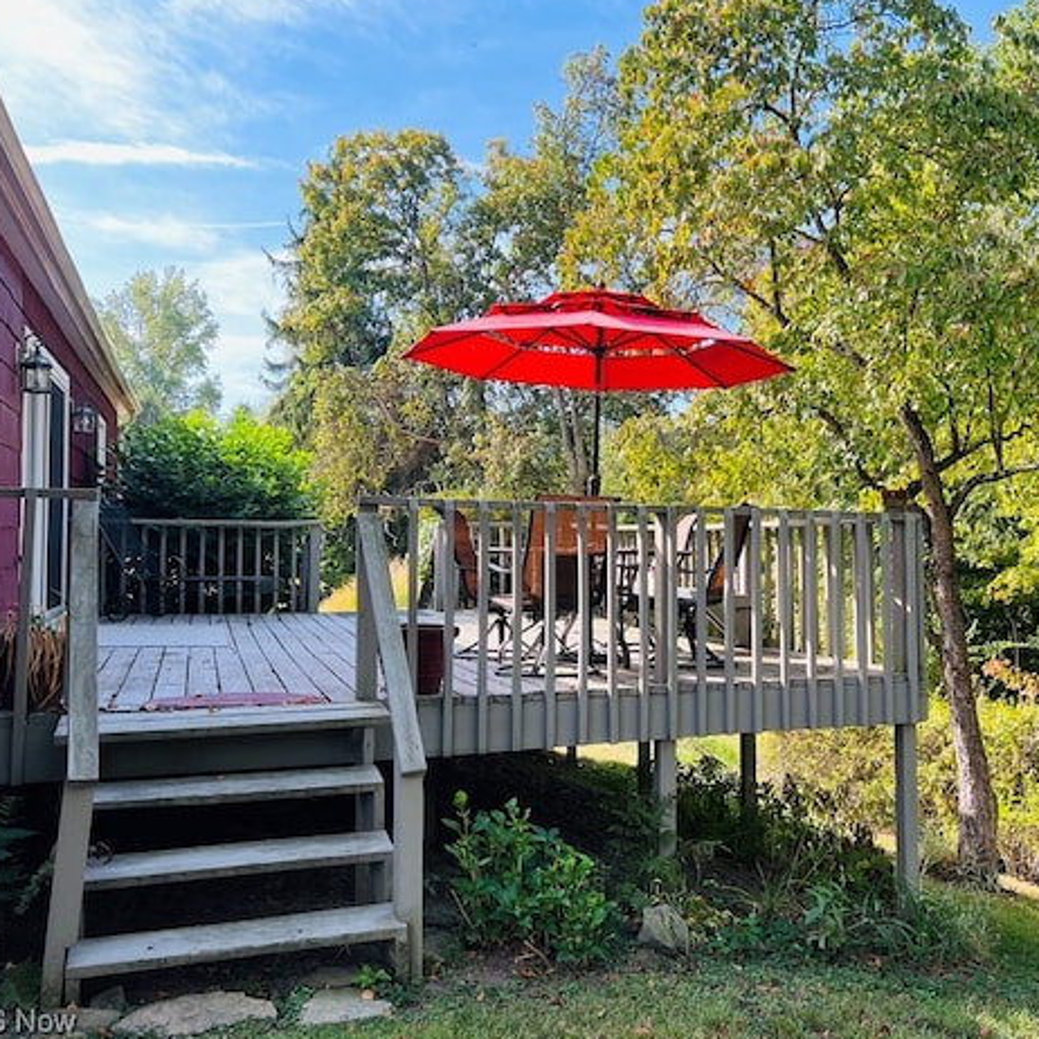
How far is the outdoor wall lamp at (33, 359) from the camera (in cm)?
627.5
